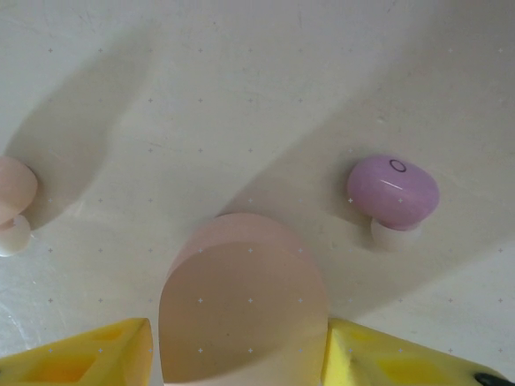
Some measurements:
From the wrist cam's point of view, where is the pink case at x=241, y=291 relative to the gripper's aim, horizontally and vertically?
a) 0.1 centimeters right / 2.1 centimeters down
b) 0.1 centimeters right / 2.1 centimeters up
b)

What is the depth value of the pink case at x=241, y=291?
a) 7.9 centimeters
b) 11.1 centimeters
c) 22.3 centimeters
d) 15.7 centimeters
a)

